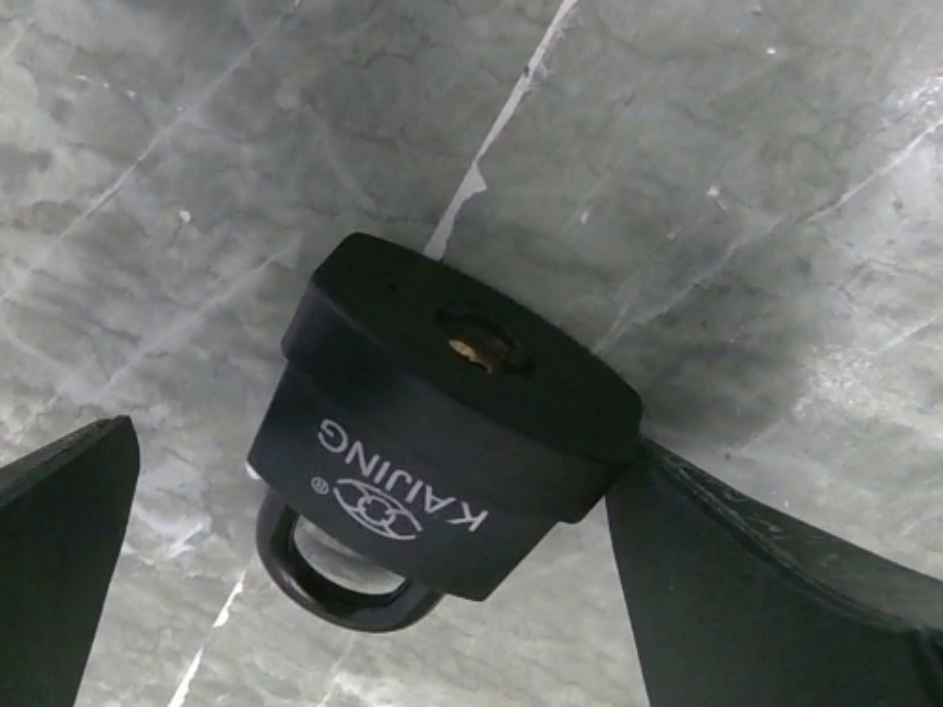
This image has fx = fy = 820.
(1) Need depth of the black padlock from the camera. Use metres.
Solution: 0.118m.
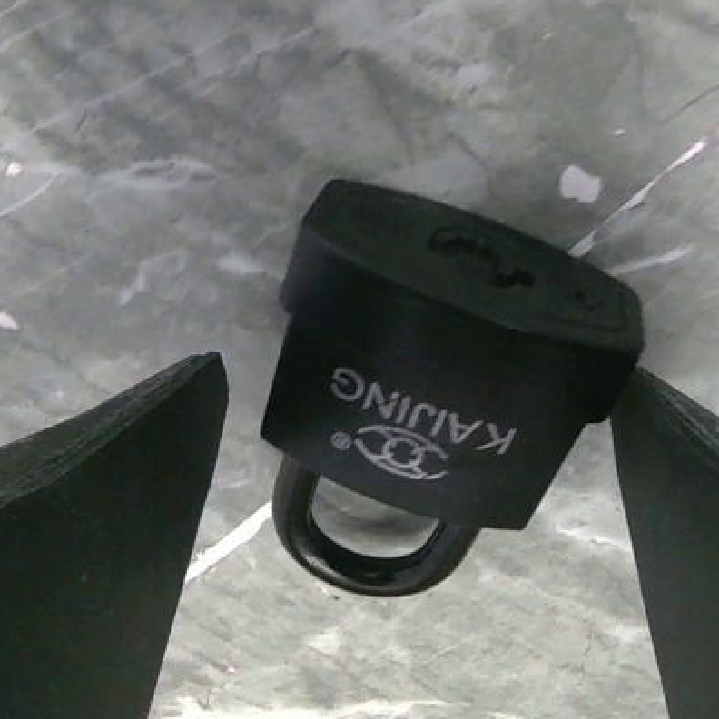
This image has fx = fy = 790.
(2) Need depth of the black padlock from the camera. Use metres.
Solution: 0.118m.
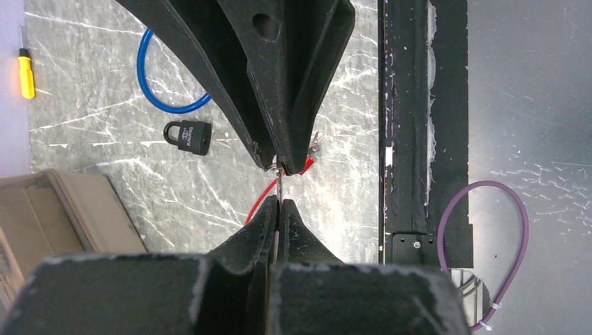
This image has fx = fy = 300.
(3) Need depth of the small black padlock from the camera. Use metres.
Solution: 0.509m.
